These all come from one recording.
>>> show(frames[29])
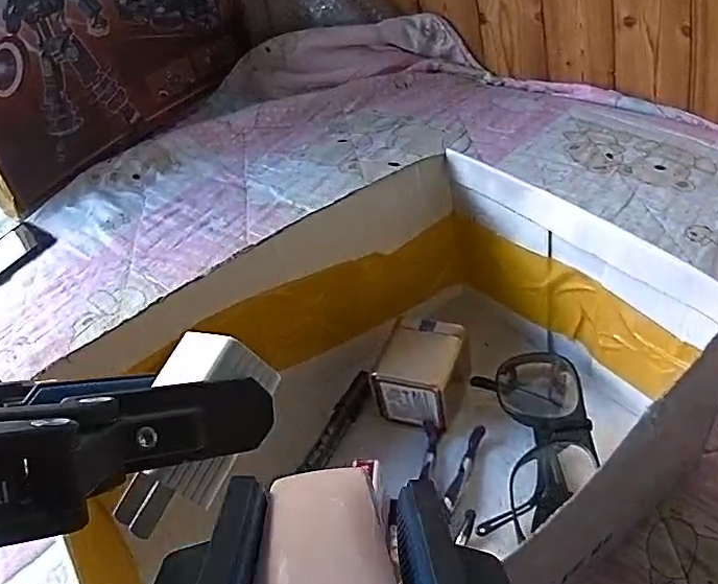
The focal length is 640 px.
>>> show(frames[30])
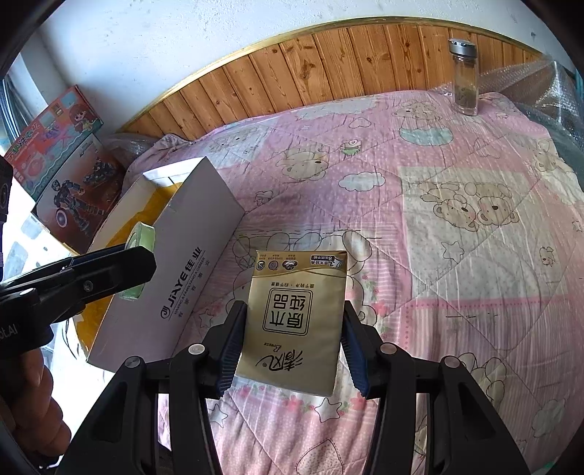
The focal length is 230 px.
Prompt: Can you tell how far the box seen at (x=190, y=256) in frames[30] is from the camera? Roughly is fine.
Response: about 27 centimeters

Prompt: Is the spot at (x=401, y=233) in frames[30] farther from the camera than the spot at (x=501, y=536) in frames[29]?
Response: no

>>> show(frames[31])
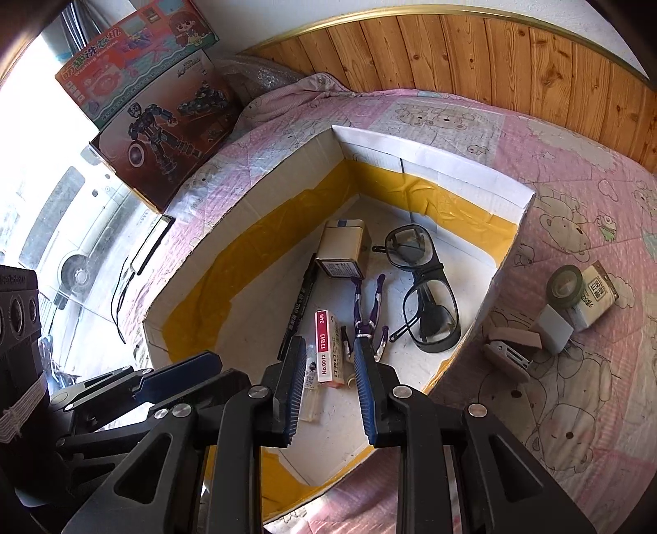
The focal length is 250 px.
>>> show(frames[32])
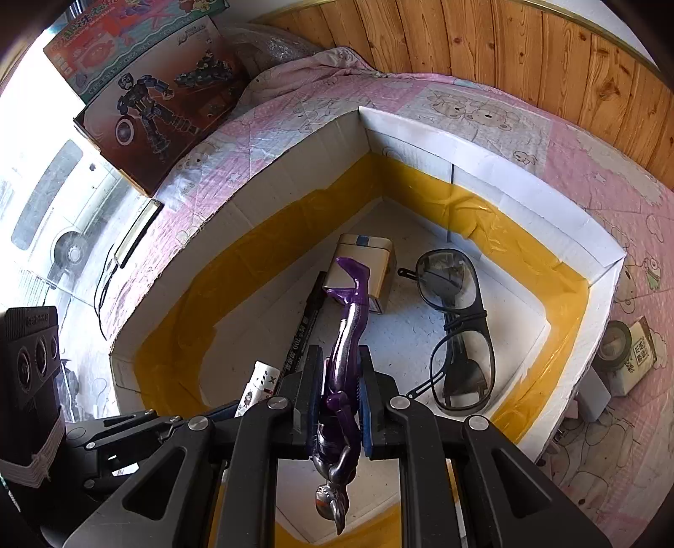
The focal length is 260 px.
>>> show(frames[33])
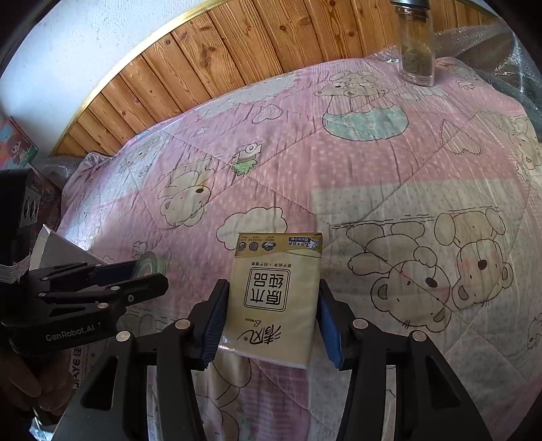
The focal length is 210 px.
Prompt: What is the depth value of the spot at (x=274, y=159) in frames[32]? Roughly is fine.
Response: about 17 centimeters

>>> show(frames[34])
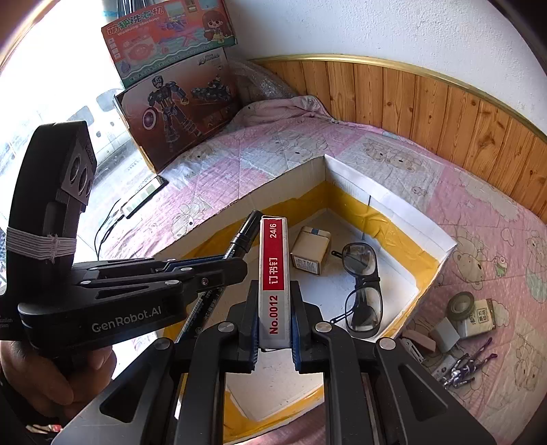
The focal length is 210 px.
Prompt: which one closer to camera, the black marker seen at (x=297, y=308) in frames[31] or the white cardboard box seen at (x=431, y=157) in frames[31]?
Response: the white cardboard box

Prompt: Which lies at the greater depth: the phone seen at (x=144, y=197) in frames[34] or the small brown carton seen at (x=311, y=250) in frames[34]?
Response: the phone

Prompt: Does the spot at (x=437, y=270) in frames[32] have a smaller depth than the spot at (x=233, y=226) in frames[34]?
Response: yes

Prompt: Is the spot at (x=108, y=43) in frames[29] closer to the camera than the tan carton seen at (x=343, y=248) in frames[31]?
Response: no

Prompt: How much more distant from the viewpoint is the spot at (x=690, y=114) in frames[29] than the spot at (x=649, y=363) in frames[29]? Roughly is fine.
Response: about 30 centimeters

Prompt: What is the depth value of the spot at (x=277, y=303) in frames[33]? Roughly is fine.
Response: about 10 centimeters

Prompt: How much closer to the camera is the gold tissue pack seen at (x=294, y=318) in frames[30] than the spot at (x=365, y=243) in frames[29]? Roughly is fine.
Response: 30 centimeters

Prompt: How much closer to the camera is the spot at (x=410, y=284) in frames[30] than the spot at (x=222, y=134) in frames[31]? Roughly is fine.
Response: 45 centimeters

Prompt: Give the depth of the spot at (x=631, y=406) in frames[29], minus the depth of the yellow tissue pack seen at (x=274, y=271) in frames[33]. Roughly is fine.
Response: 25 centimeters

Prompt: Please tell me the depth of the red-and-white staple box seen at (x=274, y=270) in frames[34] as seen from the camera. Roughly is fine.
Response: about 10 centimeters

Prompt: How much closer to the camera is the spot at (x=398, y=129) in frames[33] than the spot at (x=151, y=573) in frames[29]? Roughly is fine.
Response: 15 centimeters

